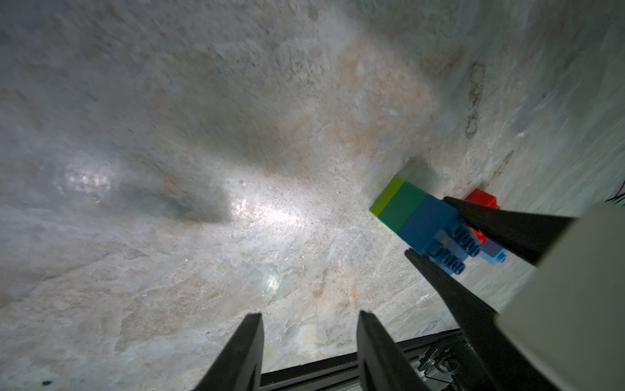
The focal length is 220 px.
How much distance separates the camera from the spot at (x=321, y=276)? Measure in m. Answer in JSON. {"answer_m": 0.176}
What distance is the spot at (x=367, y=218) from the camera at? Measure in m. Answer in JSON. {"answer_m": 0.168}
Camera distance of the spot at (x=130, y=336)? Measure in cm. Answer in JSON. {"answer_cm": 12.5}
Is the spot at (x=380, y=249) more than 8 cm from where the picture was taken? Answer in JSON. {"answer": true}
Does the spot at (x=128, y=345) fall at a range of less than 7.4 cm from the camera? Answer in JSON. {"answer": false}
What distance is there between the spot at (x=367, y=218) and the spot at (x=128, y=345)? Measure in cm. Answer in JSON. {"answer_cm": 16.9}
